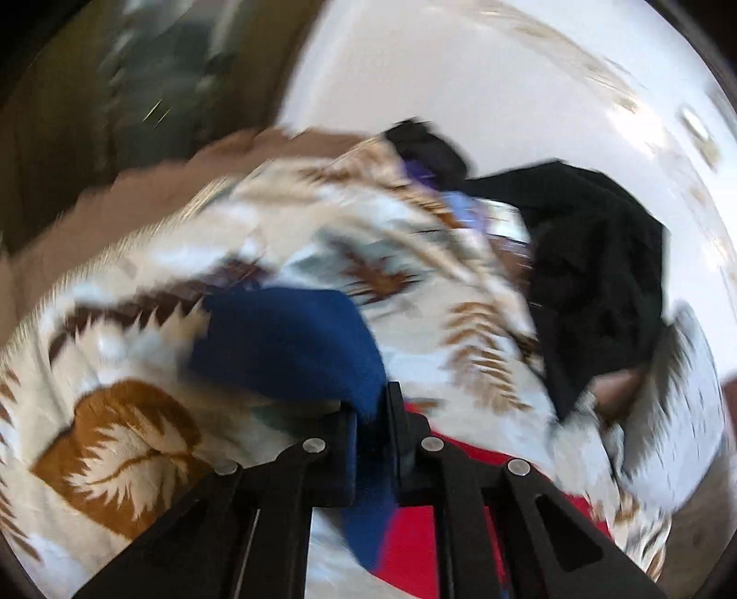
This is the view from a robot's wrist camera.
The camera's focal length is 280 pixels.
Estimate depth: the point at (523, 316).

~33.4 cm

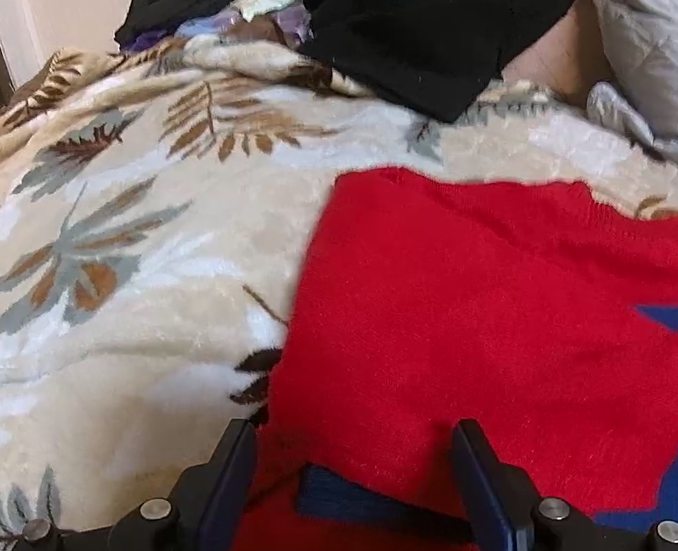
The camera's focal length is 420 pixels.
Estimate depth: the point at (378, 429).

~12.4 cm

